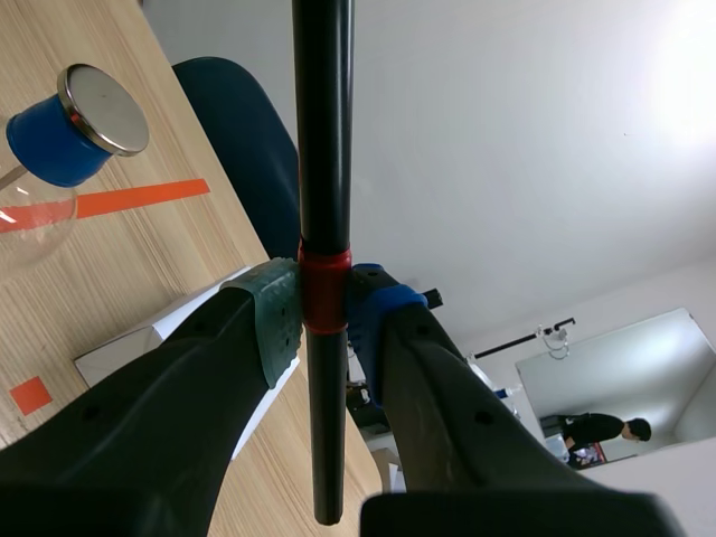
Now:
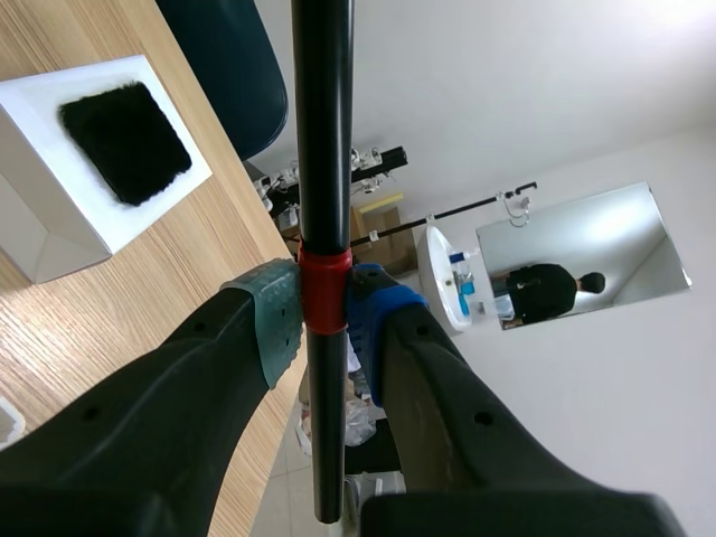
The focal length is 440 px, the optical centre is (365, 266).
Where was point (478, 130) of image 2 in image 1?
[507, 269]
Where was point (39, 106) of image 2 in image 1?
hidden
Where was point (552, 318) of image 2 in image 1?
[607, 461]
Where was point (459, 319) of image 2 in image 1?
hidden
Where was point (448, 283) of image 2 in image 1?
hidden
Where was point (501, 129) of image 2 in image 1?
[529, 266]
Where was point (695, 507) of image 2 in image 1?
out of view
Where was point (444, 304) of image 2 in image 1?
hidden
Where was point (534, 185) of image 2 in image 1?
[572, 320]
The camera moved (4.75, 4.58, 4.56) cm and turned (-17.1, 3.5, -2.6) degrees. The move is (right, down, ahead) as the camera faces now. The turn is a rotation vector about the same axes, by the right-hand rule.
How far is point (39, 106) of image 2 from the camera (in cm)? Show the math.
Match in image 1: hidden, so can't triangulate
Depth by eye ≈ 25.6 cm
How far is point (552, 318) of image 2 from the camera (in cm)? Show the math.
Match in image 1: (607, 461)
Lens distortion: small
With the camera's turn undone = (607, 461) rotated by (17.1, -3.5, 2.6) degrees = (550, 324)
Disparity in y = 324 − 318 = 6 px, too small to triangulate
Depth by eye ≈ 239.5 cm
